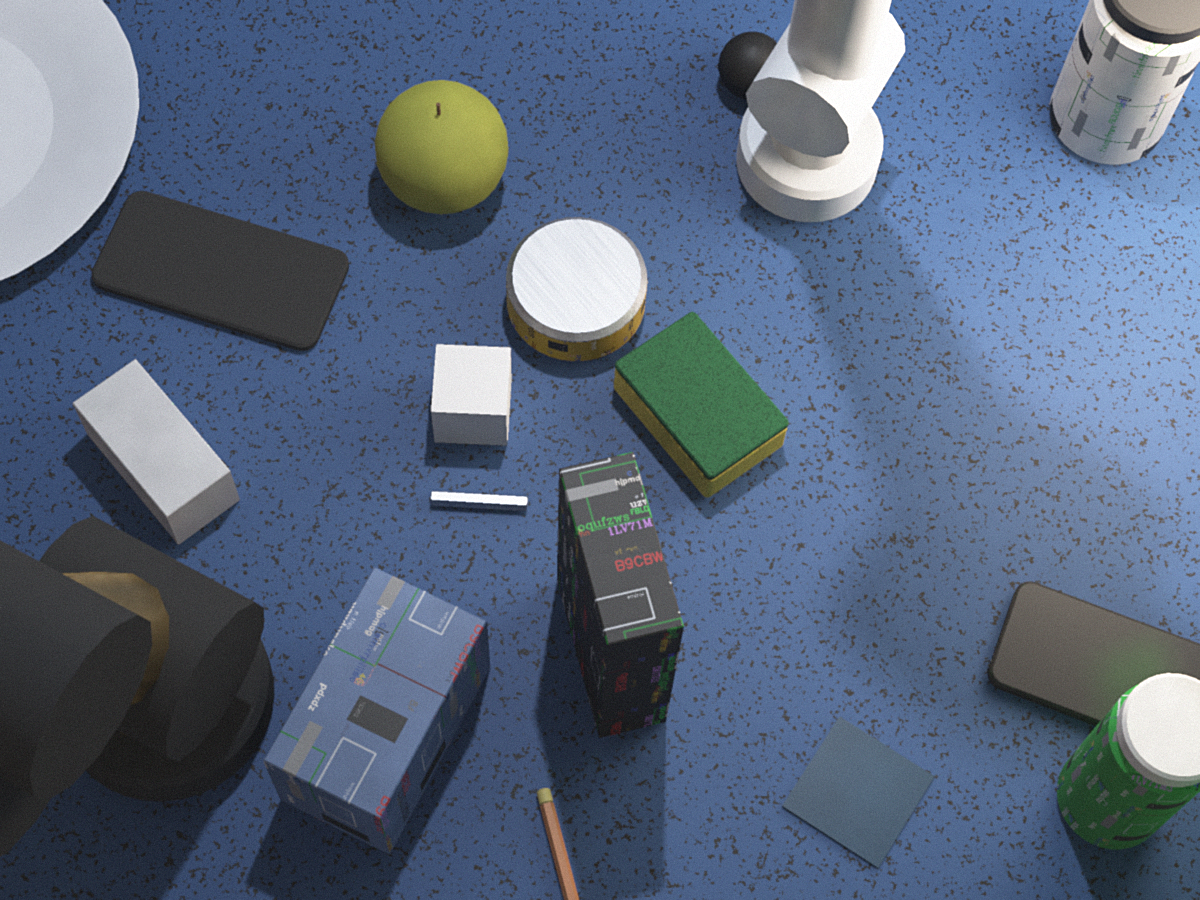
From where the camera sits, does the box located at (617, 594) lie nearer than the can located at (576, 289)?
Yes

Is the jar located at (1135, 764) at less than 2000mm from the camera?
Yes

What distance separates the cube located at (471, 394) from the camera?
I'd estimate 1224mm.

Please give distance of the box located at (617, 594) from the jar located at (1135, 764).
I'd say 271mm.

